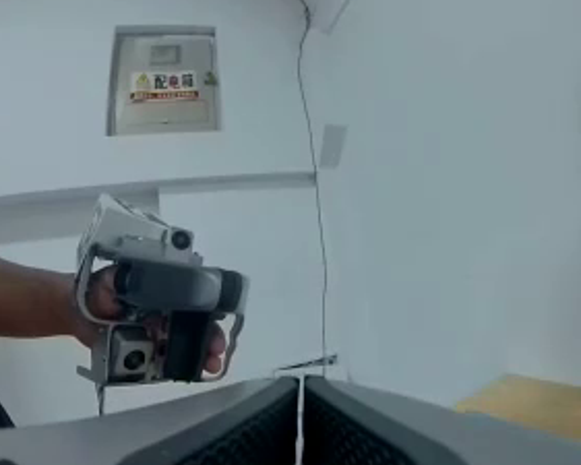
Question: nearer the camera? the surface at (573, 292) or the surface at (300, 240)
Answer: the surface at (573, 292)

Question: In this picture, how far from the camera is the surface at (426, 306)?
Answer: 0.886 m

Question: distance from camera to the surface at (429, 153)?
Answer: 0.819 m

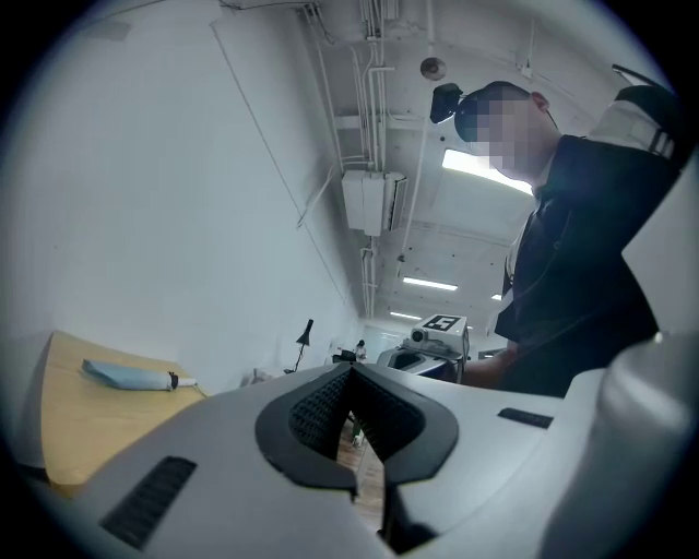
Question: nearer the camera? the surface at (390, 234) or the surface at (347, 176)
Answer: the surface at (347, 176)

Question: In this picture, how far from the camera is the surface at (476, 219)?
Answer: 2.314 m

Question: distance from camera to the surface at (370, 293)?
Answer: 4.301 m

